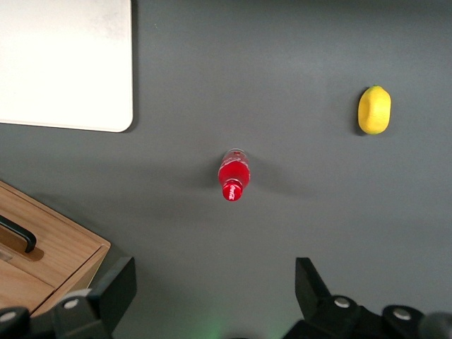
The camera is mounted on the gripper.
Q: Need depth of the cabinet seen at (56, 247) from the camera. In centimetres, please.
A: Approximately 52.4 cm.
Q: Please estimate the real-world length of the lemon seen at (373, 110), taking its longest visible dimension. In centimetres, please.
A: I'd say 8.6 cm.
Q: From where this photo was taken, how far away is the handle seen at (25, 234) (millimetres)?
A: 471 mm from the camera.
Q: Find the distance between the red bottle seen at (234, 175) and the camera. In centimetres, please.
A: The red bottle seen at (234, 175) sits about 40.6 cm away.
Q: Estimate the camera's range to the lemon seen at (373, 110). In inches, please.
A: Somewhere near 18.5 in.
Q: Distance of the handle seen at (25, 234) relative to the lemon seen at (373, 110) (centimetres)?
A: Around 64.4 cm.
